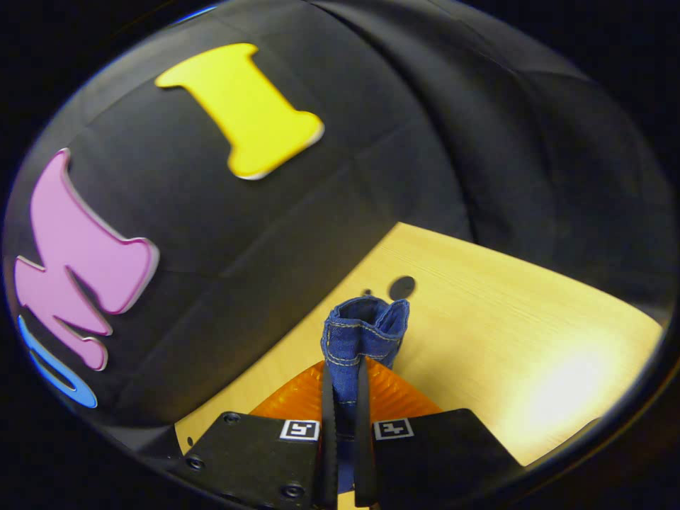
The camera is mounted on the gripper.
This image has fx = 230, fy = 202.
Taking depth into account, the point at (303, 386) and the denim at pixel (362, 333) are 1.8 inches apart.
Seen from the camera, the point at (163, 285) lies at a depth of 10.6 inches.
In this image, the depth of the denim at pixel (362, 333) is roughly 4.6 inches.
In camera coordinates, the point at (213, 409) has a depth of 15.3 inches.
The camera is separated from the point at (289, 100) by 10.9 inches.
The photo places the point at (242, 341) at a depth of 16.1 inches.
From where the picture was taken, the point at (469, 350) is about 9.9 inches away.
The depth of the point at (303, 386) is 3.7 inches.
